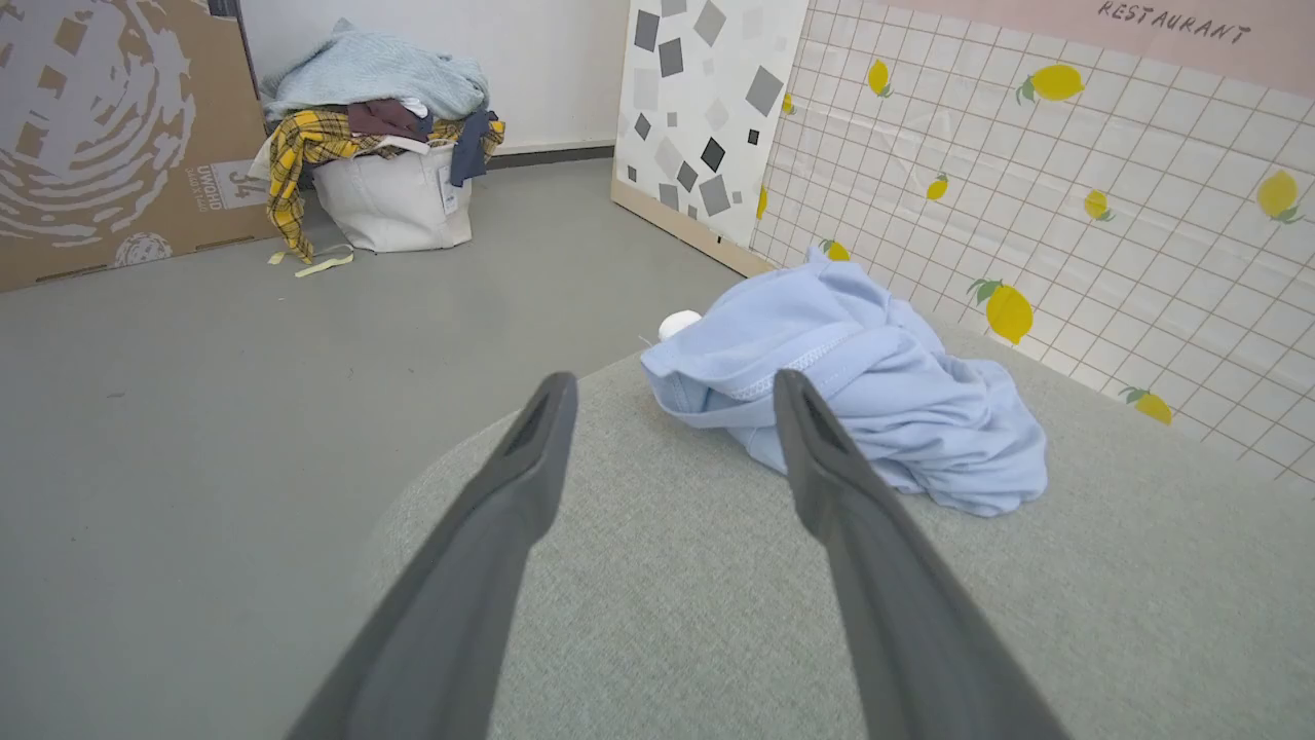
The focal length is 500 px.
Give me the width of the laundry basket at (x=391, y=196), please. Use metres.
Approximately 0.219 metres.

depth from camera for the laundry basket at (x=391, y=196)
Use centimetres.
Approximately 112.9 centimetres.

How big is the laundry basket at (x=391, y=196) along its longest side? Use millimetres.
Approximately 325 millimetres.

